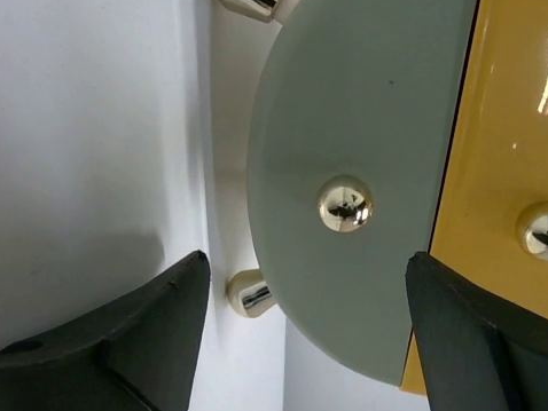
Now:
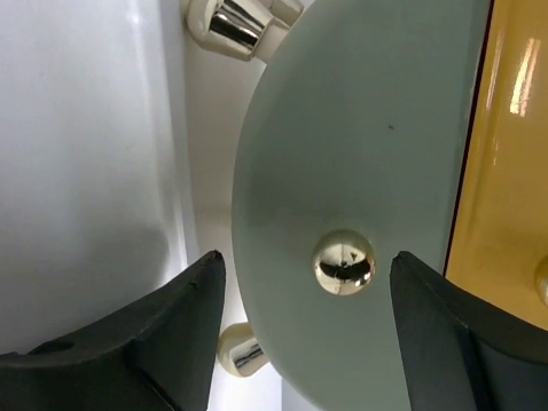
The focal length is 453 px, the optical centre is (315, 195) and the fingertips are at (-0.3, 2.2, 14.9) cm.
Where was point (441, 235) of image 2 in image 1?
[433, 189]
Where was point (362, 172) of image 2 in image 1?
[364, 123]
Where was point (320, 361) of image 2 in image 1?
[322, 297]
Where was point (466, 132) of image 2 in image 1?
[455, 100]
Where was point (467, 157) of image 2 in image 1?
[456, 120]
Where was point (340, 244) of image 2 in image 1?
[343, 186]
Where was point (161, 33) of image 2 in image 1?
out of view
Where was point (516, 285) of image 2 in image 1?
[499, 232]
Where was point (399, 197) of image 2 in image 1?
[396, 148]
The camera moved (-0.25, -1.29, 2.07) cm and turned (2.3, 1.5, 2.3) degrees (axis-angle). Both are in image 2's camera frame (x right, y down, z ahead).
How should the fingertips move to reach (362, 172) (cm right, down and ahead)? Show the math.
Same point in image 1: (364, 123)
Lens distortion: small
Corrected for the turn = (364, 123) rotated by (-2.3, -1.5, -2.3) degrees = (349, 140)
Parallax in y = 140 − 172 = -32 px
Pixels from centre = 140 − 195 = -55 px
Depth = (focal length × move down − pixels from centre × move ahead) / parallax = (453 × (-1.29) − (-55) × 2.07) / (-32) = (-584.37 − (-113.85)) / (-32) = -470.52 / (-32) = 14.7 cm
Right of the camera = (x − centre x) × depth / focal length = (362 − 315) × 14.7 / 453 = 1.5 cm
Down from the camera = (y − centre y) × depth / focal length = (172 − 195) × 14.7 / 453 = -0.7 cm
Offset = (right, down, depth) − fingertips = (1.5, -0.7, 14.7) − (-0.3, 2.2, 14.9) = (1.8, -2.9, -0.2) cm
Between the fingers? no
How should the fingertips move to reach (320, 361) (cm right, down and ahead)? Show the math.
Same point in image 1: (322, 297)
Lens distortion: small
Corrected for the turn = (322, 297) rotated by (-2.3, -1.5, -2.3) degrees = (315, 316)
Parallax in y = 316 − 361 = -45 px
Pixels from centre = 316 − 195 = 121 px
Depth = (focal length × move down − pixels from centre × move ahead) / parallax = (453 × (-1.29) − 121 × 2.07) / (-45) = (-584.37 − 250.47) / (-45) = -834.84 / (-45) = 18.6 cm
Right of the camera = (x − centre x) × depth / focal length = (320 − 315) × 18.6 / 453 = 0.2 cm
Down from the camera = (y − centre y) × depth / focal length = (361 − 195) × 18.6 / 453 = 6.8 cm
Offset = (right, down, depth) − fingertips = (0.2, 6.8, 18.6) − (-0.3, 2.2, 14.9) = (0.5, 4.6, 3.7) cm
Between the fingers? no
